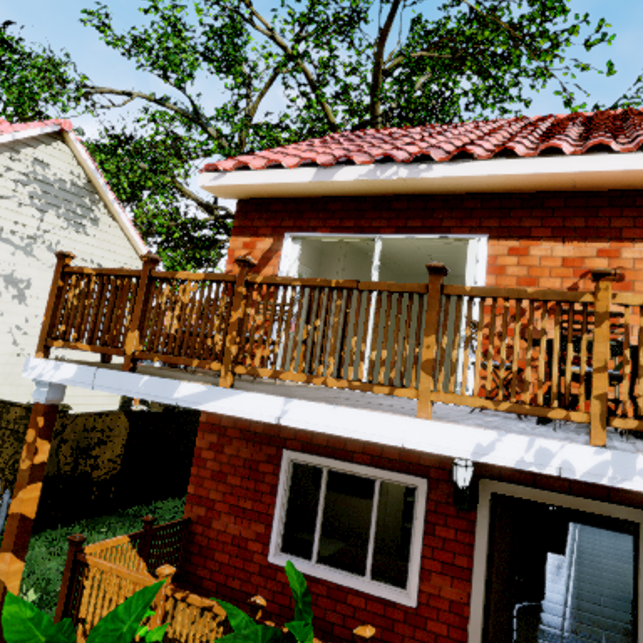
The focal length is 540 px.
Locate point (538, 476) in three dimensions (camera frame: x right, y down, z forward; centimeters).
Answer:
(243, 168, 608)

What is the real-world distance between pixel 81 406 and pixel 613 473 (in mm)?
15630

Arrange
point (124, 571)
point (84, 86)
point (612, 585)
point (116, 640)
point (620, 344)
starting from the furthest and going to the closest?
point (84, 86) → point (612, 585) → point (124, 571) → point (620, 344) → point (116, 640)

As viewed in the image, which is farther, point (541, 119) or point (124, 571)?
point (541, 119)

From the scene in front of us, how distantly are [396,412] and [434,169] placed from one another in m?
3.56

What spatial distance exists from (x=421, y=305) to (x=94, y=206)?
14232 mm

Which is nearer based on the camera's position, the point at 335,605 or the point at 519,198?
the point at 519,198

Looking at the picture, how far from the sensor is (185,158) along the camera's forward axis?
30137 millimetres

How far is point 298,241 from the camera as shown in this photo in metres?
7.96

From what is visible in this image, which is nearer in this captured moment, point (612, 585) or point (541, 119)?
point (541, 119)

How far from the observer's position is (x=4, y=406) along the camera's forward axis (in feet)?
42.4

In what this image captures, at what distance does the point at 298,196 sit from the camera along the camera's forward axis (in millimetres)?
7938

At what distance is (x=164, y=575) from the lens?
5.77 m

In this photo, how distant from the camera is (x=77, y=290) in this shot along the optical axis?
5542mm

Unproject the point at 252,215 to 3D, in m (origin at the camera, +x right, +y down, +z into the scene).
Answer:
(-1.07, -1.71, 8.32)

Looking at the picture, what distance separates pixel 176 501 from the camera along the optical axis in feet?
49.0

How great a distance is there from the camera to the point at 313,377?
4.19 metres

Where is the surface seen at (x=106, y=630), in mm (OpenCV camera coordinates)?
(-1276, 1819, 3520)

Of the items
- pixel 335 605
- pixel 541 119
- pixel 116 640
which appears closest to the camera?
pixel 116 640

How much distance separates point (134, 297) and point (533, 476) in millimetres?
4666

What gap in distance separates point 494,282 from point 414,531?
314 cm

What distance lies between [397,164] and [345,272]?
4.43 meters

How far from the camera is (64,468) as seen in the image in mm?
12273
